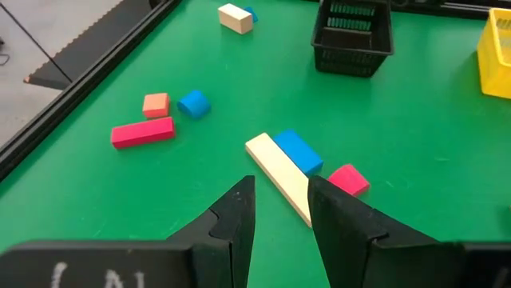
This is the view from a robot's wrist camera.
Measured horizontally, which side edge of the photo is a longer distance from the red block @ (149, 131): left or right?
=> Right.
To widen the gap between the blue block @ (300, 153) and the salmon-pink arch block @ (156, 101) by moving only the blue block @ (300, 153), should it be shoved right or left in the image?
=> Right.
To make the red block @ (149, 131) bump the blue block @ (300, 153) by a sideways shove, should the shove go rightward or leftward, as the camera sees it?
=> Rightward.
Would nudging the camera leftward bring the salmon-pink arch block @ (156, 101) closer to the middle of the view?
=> Yes.
